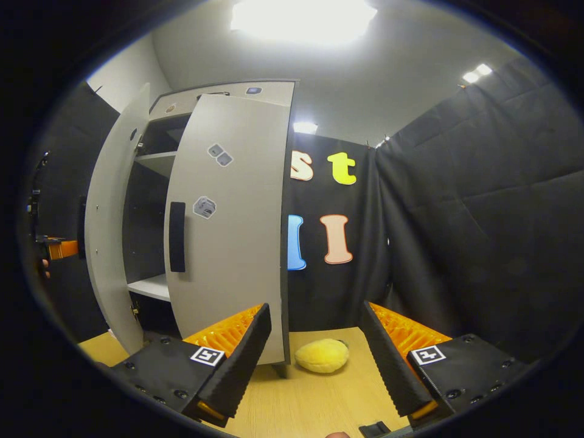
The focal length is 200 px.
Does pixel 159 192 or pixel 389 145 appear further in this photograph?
pixel 389 145

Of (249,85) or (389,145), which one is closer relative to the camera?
(249,85)

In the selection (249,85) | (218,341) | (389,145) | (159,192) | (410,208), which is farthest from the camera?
(389,145)

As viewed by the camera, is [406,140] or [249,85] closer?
[249,85]

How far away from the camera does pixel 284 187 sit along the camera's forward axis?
0.407 meters

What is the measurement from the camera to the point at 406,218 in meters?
0.957

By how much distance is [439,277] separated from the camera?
2.287 feet

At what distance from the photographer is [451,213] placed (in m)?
0.641

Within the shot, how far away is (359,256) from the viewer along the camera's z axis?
3.496 ft

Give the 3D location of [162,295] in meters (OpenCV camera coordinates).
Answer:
(-0.409, 0.259, 0.460)

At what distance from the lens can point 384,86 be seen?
1368mm

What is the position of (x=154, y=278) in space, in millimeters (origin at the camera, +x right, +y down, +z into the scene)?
(-554, 257, 597)

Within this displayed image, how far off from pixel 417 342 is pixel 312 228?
0.980 m

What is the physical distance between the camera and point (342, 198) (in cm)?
112.5

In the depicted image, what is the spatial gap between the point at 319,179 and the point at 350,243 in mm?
460

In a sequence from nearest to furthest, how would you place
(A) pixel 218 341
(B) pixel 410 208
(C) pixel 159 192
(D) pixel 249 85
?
(A) pixel 218 341, (D) pixel 249 85, (C) pixel 159 192, (B) pixel 410 208

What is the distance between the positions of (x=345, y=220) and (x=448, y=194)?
59.9cm

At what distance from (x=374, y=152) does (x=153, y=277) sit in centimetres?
155.2

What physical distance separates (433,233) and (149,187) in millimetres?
1252

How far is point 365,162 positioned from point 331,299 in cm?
103.2

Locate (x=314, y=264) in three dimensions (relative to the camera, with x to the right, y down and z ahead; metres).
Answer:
(0.120, 0.278, 1.018)

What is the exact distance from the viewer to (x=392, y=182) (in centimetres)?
106.4

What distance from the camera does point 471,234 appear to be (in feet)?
1.722
